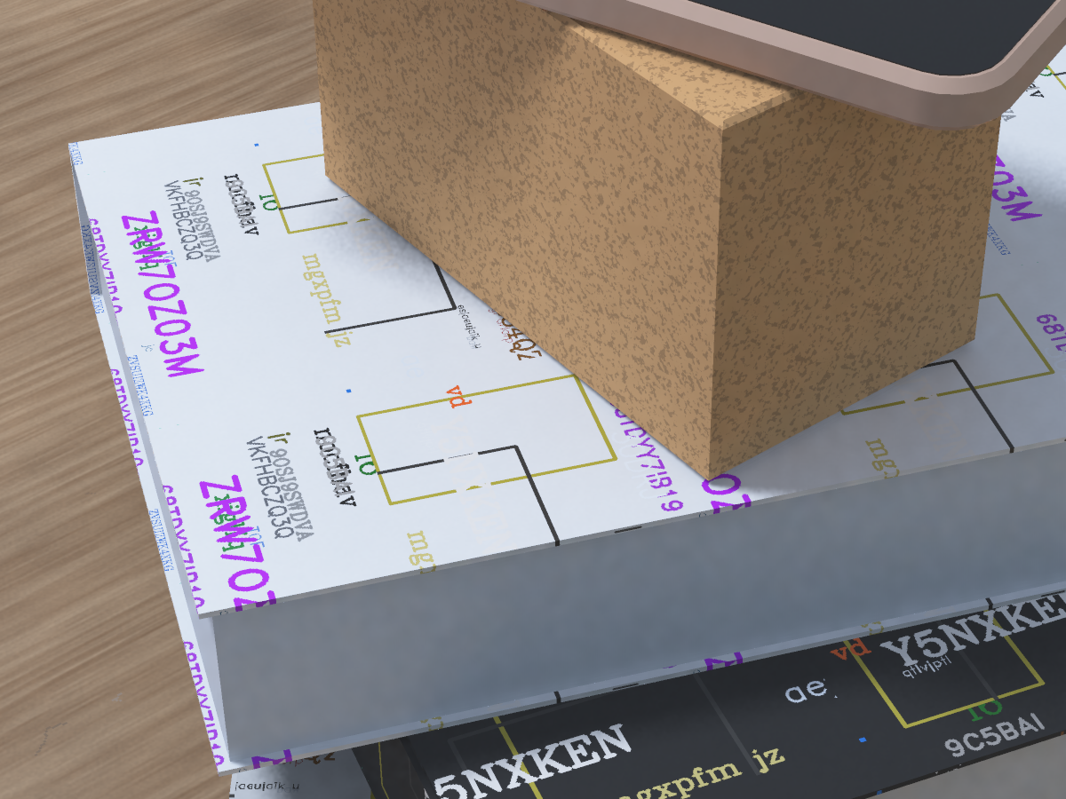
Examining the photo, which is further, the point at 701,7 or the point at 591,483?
the point at 591,483

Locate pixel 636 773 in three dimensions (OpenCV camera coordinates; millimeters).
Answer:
(15, 55, 387)

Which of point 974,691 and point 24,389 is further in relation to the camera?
point 24,389

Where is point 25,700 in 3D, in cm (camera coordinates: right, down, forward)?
(-8.7, 5.2, 45.5)

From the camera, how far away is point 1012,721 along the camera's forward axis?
0.394 meters

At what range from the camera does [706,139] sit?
1.151 feet

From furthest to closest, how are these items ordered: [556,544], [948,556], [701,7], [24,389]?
[24,389] > [948,556] > [556,544] > [701,7]

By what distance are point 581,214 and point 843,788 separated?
0.091 metres

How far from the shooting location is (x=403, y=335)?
0.414m

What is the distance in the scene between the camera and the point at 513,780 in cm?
38.6

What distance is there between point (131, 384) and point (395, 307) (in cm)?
5.4

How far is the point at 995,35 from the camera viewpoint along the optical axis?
1.139 ft

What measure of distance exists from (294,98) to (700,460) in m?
0.242

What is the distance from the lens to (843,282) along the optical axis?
1.251 ft

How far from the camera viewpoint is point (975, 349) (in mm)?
410

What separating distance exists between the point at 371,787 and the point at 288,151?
0.110 m

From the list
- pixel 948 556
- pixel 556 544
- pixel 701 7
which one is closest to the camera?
pixel 701 7

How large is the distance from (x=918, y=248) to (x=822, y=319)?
0.019 m

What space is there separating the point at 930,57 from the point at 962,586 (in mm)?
100

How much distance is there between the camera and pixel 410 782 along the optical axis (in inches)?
15.53

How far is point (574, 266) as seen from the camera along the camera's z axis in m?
0.392

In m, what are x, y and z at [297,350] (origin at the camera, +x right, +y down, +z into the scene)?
(-0.037, -0.008, 0.412)

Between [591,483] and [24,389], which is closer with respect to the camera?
[591,483]
